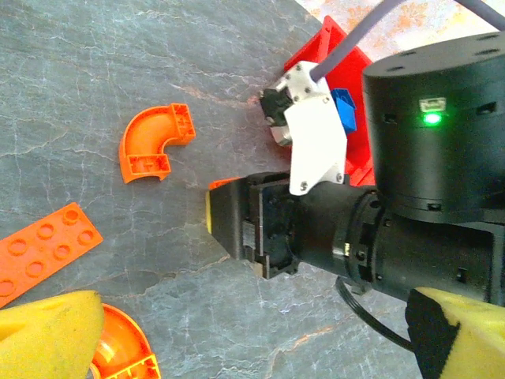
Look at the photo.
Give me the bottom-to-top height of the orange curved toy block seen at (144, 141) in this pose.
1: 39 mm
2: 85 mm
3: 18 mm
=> 3
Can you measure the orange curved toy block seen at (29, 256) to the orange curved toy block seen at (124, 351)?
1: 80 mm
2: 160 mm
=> 1
